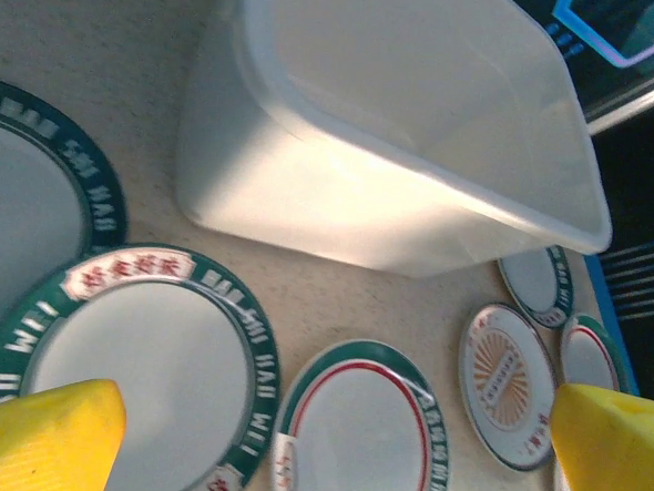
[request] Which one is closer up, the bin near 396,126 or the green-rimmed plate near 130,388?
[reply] The green-rimmed plate.
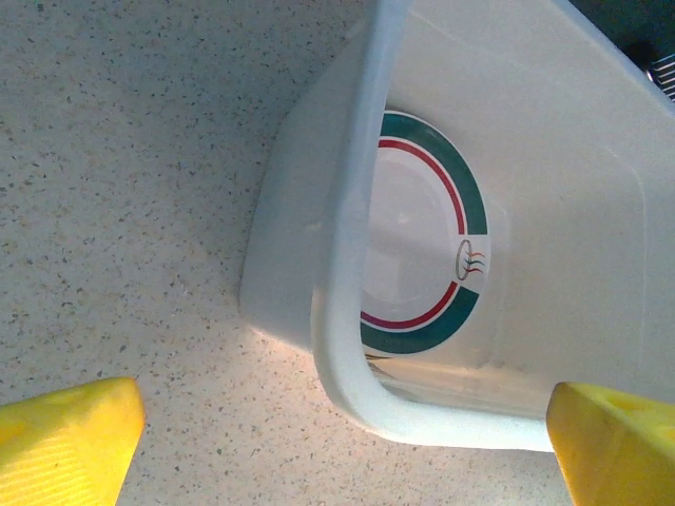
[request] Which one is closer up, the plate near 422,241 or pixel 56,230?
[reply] Pixel 56,230.
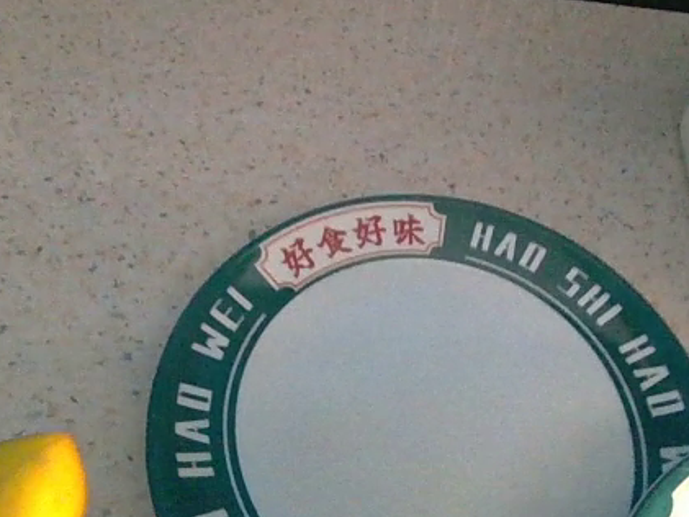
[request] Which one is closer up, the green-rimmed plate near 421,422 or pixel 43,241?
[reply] The green-rimmed plate near 421,422.
